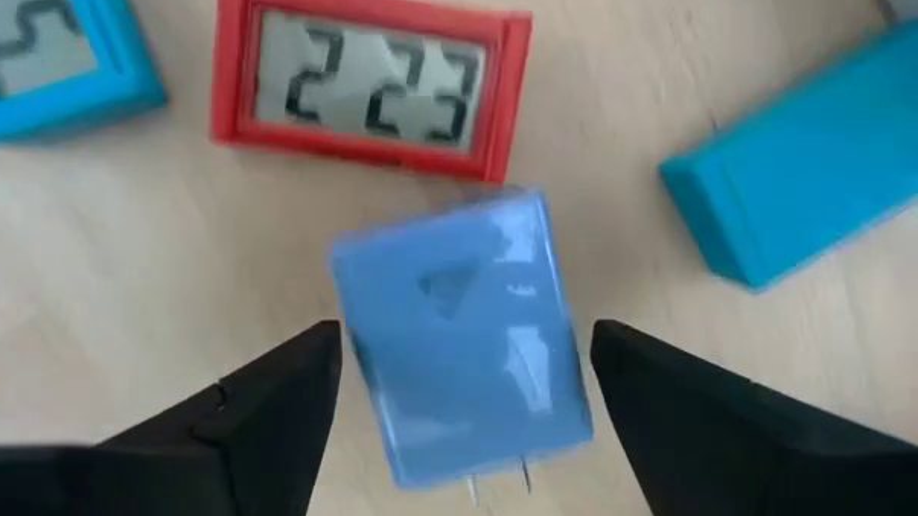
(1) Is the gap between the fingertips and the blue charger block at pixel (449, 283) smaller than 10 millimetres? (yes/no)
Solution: no
